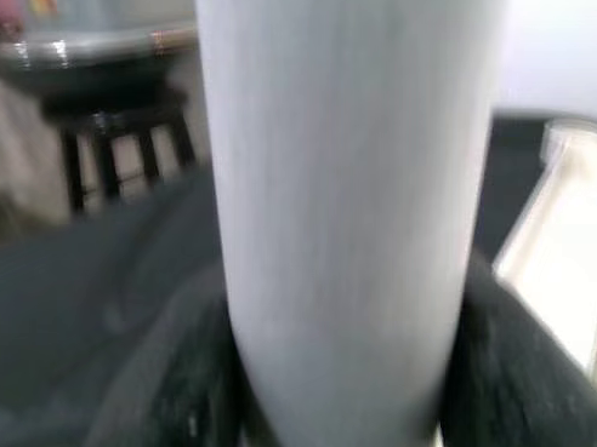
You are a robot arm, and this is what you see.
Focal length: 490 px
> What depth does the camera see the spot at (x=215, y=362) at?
Approx. 6.7cm.
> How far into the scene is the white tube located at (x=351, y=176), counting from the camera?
Approx. 5.1cm.
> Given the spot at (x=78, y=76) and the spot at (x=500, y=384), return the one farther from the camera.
The spot at (x=78, y=76).
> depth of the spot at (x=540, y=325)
Approx. 6.7cm.
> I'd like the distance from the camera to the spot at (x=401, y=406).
Approx. 6.5cm.
